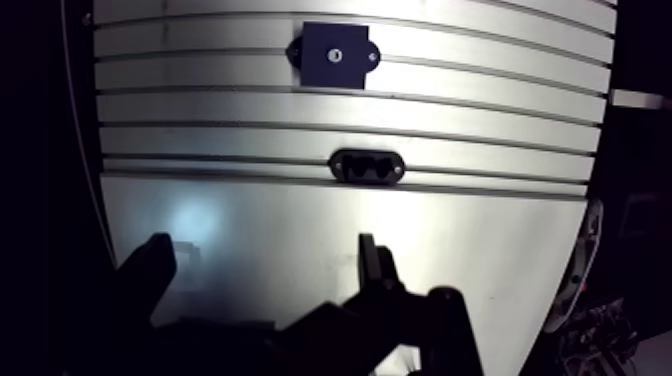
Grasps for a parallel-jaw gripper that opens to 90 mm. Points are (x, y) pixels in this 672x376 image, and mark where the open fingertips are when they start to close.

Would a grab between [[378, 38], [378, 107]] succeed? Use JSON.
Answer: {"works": false, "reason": "slips"}

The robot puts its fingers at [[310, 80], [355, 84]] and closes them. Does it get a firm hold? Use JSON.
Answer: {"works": false, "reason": "too_narrow"}

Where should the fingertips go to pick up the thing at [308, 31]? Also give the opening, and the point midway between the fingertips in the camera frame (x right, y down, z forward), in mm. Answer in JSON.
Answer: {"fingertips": [[296, 54], [372, 58]], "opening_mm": 90, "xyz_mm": [3, -168, 429]}

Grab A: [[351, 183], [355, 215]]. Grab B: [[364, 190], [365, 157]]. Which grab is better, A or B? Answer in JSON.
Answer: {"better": "B", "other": "misses"}

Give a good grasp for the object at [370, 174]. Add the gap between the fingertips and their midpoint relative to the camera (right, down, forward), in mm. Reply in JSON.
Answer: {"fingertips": [[368, 190], [369, 156]], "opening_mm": 50, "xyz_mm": [50, -34, 522]}

